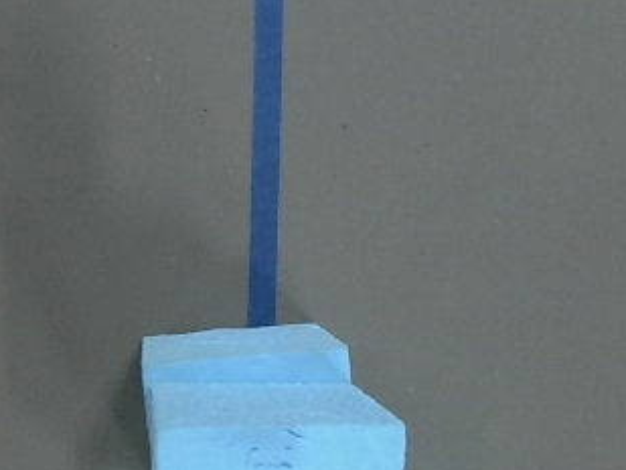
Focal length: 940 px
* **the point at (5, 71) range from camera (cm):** 31
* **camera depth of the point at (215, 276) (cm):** 33
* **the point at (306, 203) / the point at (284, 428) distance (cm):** 14
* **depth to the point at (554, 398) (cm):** 35
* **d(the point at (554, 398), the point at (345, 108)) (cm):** 13
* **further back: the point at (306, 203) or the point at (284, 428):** point at (306, 203)
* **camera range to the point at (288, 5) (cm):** 33
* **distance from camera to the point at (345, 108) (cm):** 33
